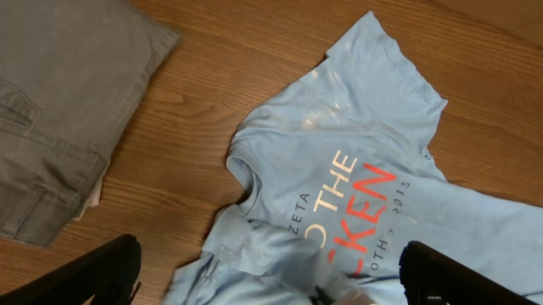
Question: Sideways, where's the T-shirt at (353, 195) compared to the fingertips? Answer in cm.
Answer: 11.4 cm to the right

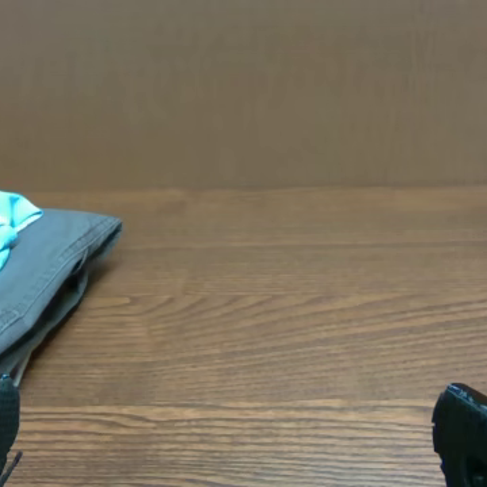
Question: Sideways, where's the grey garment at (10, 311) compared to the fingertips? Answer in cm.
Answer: 14.8 cm to the left

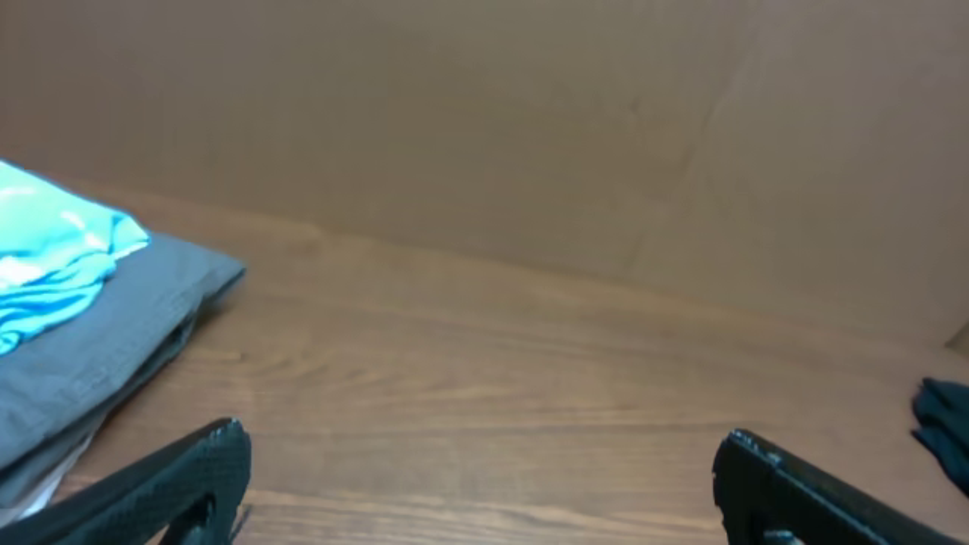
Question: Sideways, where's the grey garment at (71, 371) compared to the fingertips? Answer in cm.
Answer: 23.6 cm to the left

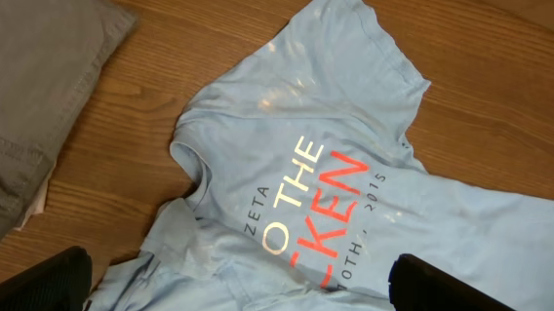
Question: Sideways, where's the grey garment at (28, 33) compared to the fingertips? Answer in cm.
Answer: 18.1 cm to the left

